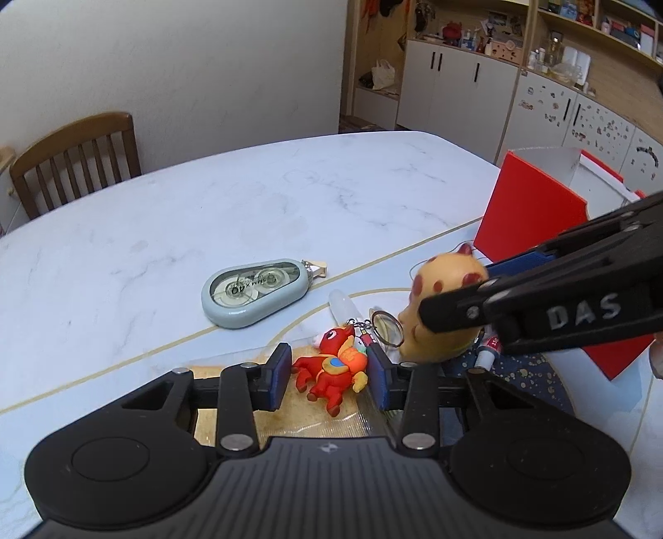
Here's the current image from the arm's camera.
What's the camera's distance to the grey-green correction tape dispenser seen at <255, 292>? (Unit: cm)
Around 21.3 cm.
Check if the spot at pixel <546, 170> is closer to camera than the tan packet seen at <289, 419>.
no
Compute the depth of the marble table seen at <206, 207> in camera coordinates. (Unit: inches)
Its depth is about 12.3 in.
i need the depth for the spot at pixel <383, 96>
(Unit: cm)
The camera is 236.0 cm from the spot at pixel <383, 96>.
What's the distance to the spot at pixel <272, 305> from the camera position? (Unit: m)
Approximately 0.212 m.
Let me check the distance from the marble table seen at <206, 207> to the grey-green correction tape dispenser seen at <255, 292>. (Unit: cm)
Straight line: 15.4 cm.
